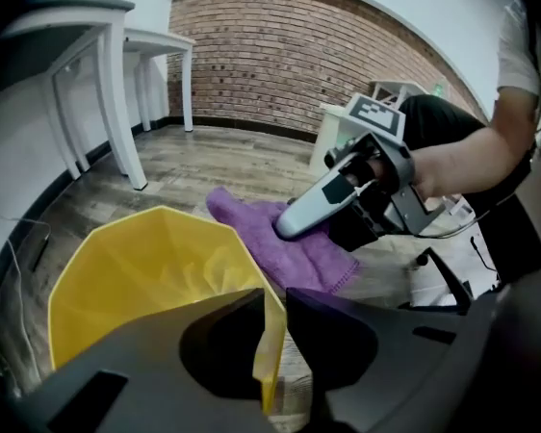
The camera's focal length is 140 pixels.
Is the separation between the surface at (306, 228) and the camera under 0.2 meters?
Yes
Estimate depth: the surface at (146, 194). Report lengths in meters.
0.532 meters from the camera.
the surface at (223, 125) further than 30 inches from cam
Yes
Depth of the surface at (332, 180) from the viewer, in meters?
Maybe 0.115 meters.
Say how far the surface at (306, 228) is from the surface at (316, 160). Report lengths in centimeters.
roughly 84.7 centimeters
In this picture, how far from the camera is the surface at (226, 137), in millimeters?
Somewhere near 1086 millimeters.
